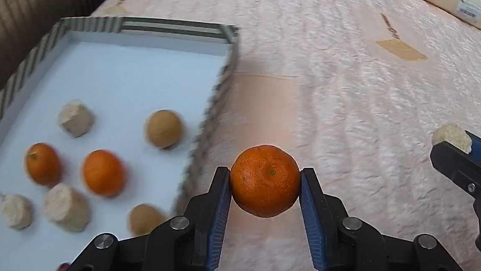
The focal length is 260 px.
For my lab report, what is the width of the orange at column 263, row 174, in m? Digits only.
0.03

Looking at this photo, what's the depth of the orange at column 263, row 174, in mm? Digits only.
106

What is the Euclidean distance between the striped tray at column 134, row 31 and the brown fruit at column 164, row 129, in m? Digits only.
0.13

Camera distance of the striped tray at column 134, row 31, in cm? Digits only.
23

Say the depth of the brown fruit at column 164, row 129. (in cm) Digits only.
16

